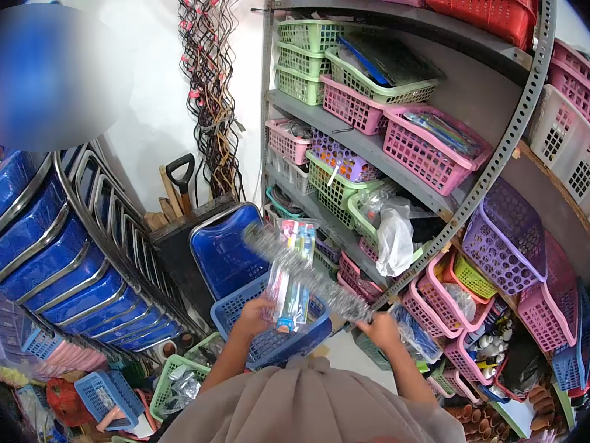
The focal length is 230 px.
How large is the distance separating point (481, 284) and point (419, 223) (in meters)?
0.32

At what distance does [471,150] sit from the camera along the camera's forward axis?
19.53 inches

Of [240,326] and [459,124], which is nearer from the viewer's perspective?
[240,326]

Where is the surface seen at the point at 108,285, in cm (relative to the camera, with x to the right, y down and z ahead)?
(-47.6, 16.5, 41.4)

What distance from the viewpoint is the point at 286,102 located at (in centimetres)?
89.5

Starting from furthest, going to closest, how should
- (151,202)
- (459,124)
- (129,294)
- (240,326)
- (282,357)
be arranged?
(151,202)
(282,357)
(459,124)
(129,294)
(240,326)

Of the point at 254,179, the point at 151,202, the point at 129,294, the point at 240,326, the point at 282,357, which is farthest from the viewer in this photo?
the point at 254,179

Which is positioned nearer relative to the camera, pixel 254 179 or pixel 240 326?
pixel 240 326

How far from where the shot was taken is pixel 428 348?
73.6 centimetres

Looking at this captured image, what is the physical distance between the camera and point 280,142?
1028 mm

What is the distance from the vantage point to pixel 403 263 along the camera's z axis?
0.58 metres

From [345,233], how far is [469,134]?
68.2 centimetres

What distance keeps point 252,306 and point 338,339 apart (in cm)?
104.3

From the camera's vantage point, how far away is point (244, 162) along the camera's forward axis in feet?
4.12

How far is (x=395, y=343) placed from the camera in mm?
412

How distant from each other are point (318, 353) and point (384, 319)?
1.01 metres

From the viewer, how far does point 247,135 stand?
3.759 ft

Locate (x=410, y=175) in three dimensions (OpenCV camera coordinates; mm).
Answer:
(324, -128, 568)

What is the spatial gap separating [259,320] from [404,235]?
0.48 meters

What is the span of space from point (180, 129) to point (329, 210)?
781 millimetres

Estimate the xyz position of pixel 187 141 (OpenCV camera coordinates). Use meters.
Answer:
(-0.493, -0.364, 0.906)

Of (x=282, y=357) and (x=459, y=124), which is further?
(x=282, y=357)

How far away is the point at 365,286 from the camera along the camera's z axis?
3.254 ft
